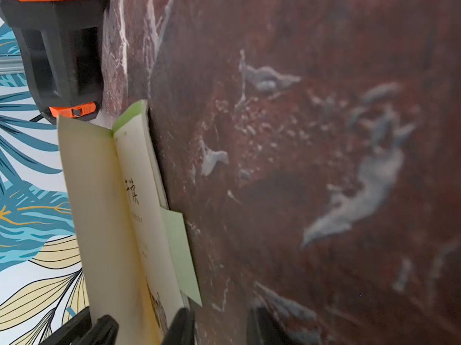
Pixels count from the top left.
Relative to the gripper's fingertips, the closer of the pale green sticky note near <172, 217> and the page near <119, 297> is the pale green sticky note.
The vertical direction in the picture that takes the book near <139, 271> to the pale green sticky note near <172, 217> is up.
Direction to move the gripper sideways, toward the book near <139, 271>: left.
